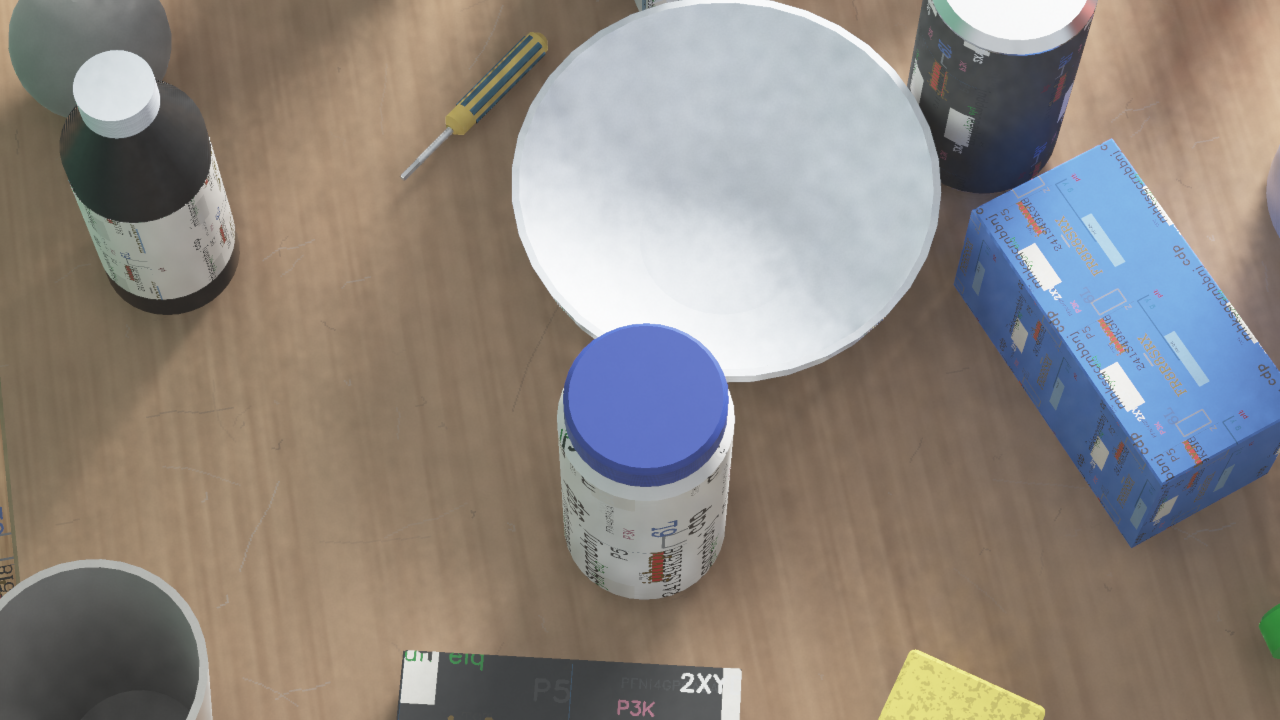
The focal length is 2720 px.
Query: Give me the depth of the jar near <645, 460>. Answer in centimeters. Answer in a sentence.
Result: The camera is 94.9 centimeters from the jar near <645, 460>.
Query: Depth reading at the screwdriver near <488, 91>? Answer in centimeters. Tell me briefly.
Result: 114.8 centimeters from the camera.
Query: distance the bowl near <728, 183> and the bottle near <148, 186>
Answer in centimeters. Tell me briefly.
Result: Roughly 24.9 centimeters in a straight line.
Query: What distance is there between the screwdriver near <488, 91> and the spot at pixel <659, 348>? Answer in centimeters. Tell me briefly.
Result: approx 22.3 centimeters
Query: From the camera's viewpoint, is the spot at pixel <659, 348> closer in than the bowl near <728, 183>?
Result: Yep
Query: Estimate how far from the lens the spot at pixel <343, 252> is. Answer in centimeters. Tell me briefly.
Result: About 112.9 centimeters.
Query: camera to the bottle near <148, 186> distance pls
Answer in centimeters. Tell me briefly.
Result: Maybe 102.5 centimeters.
